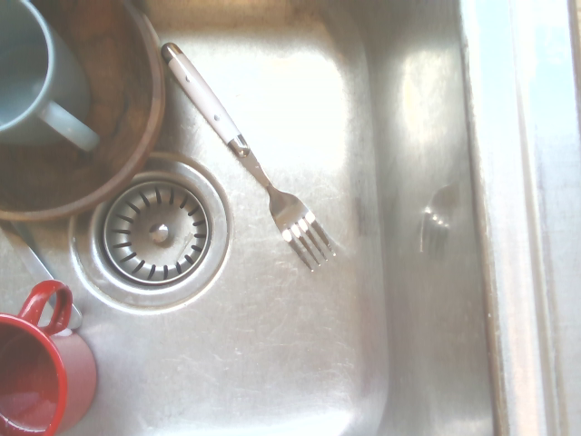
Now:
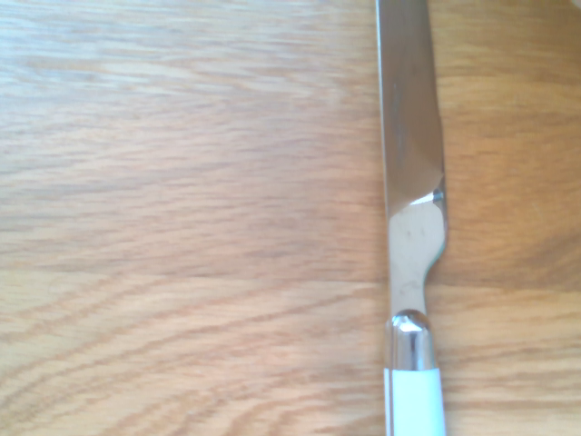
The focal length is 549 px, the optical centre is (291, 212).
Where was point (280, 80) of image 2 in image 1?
out of view
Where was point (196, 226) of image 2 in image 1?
out of view
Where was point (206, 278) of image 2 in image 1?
out of view
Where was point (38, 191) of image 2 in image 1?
out of view
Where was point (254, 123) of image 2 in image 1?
out of view
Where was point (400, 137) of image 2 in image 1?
out of view
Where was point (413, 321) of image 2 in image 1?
out of view
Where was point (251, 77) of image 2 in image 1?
out of view
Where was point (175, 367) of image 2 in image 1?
out of view
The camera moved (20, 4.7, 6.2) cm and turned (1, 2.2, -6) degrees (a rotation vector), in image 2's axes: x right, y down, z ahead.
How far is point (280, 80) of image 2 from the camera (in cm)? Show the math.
Same point in image 1: out of view, so can't triangulate
Depth ≈ 16.3 cm
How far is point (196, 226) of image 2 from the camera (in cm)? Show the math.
Same point in image 1: out of view, so can't triangulate
Depth ≈ 15.9 cm
